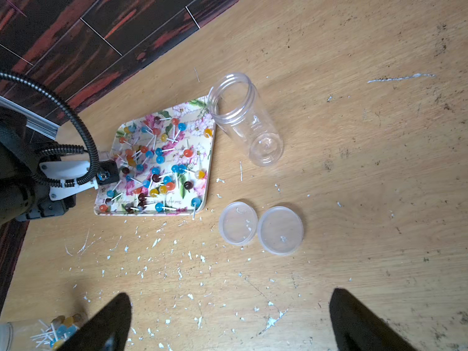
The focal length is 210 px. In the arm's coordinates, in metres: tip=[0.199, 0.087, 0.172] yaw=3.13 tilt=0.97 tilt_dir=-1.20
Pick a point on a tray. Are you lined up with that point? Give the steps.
Tray: pixel (205, 179)
Spot straight below the gripper: (301, 291)
Error right in the image: about -0.123 m
Error up in the image: about 0.143 m
Image right, in the arm's axes = (cos(yaw), sin(yaw)) = (cos(3.13), sin(3.13)) = (-1.000, 0.012)
Image up, in the arm's axes = (-sin(yaw), cos(yaw)) = (-0.012, -1.000)
Move = error right * image right + error up * image up = -0.123 * (-1.000, 0.012) + 0.143 * (-0.012, -1.000) = (0.121, -0.144) m
Target = tip + move = (0.199, 0.087) + (0.121, -0.144) = (0.320, -0.057) m
Length of the move = sqrt(0.121^2 + (-0.144)^2) = 0.188 m
Lined up (within 0.02 m)? 0.188 >= 0.02, so no
